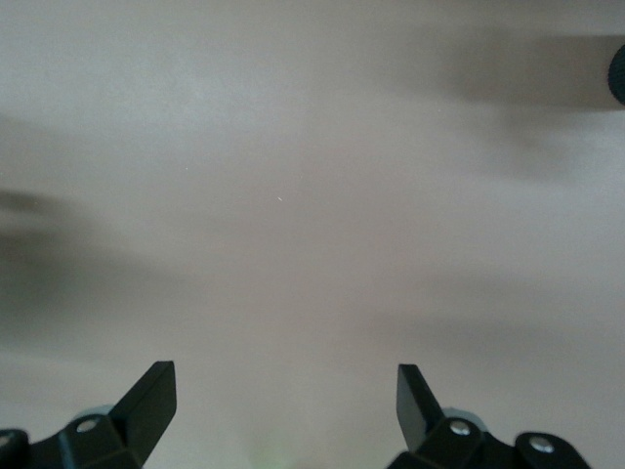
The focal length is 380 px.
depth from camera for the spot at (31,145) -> 59 cm
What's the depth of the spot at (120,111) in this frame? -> 57 cm
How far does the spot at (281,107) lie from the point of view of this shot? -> 55 cm
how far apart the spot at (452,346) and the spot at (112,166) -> 60 cm
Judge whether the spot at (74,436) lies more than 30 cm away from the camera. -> No
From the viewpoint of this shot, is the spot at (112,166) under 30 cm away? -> No
